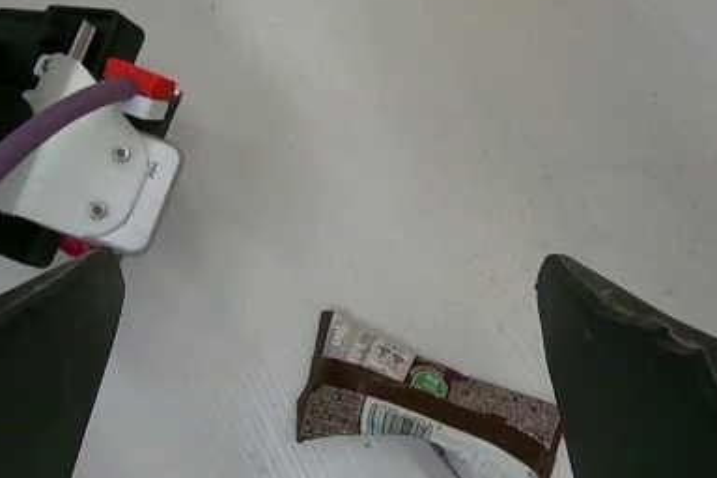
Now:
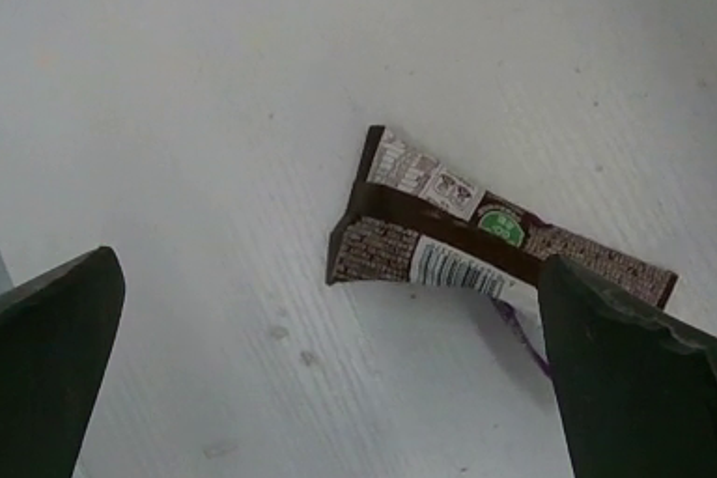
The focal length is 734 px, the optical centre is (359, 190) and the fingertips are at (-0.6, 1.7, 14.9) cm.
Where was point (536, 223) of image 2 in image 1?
[456, 377]
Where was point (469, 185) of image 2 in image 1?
[402, 352]
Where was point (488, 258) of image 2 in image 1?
[419, 410]
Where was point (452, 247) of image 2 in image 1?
[392, 404]
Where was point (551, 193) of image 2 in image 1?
[466, 352]
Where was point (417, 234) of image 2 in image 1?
[363, 396]
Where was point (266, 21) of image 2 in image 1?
[235, 236]
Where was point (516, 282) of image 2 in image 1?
[442, 427]
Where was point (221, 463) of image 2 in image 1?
out of view
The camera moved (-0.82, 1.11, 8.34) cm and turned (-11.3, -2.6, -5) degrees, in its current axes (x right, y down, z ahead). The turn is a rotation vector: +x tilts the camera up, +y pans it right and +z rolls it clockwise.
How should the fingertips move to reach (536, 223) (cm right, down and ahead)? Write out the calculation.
Same point in image 1: (456, 377)
Lens distortion: small
Corrected for the turn = (456, 377) rotated by (11.3, 2.6, 5) degrees = (477, 238)
Shift in x = 477 - 536 = -59 px
Pixels from centre = 477 - 359 = 118 px
Depth = (focal length × move right - pixels from centre × move ahead) / shift = (734 × (-0.82) - 118 × 8.34) / (-59) = (-601.88 - 984.12) / (-59) = -1586 / (-59) = 26.9 cm
Right of the camera = (x - centre x) × depth / focal length = (536 - 359) × 26.9 / 734 = 6.5 cm
Down from the camera = (y - centre y) × depth / focal length = (223 - 190) × 26.9 / 734 = 1.2 cm
Offset = (right, down, depth) - fingertips = (6.5, 1.2, 26.9) - (-0.6, 1.7, 14.9) = (7.1, -0.5, 12.0) cm
Between the fingers? no
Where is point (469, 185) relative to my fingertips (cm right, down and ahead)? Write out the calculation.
Same point in image 1: (402, 352)
Lens distortion: small
Corrected for the turn = (402, 352) rotated by (11.3, 2.6, 5) degrees = (426, 210)
Shift in x = 426 - 469 = -43 px
Pixels from centre = 426 - 359 = 67 px
Depth = (focal length × move right - pixels from centre × move ahead) / shift = (734 × (-0.82) - 67 × 8.34) / (-43) = (-601.88 - 558.78) / (-43) = -1160.66 / (-43) = 27.0 cm
Right of the camera = (x - centre x) × depth / focal length = (469 - 359) × 27.0 / 734 = 4.0 cm
Down from the camera = (y - centre y) × depth / focal length = (185 - 190) × 27.0 / 734 = -0.2 cm
Offset = (right, down, depth) - fingertips = (4.0, -0.2, 27.0) - (-0.6, 1.7, 14.9) = (4.6, -1.9, 12.1) cm
Between the fingers? no
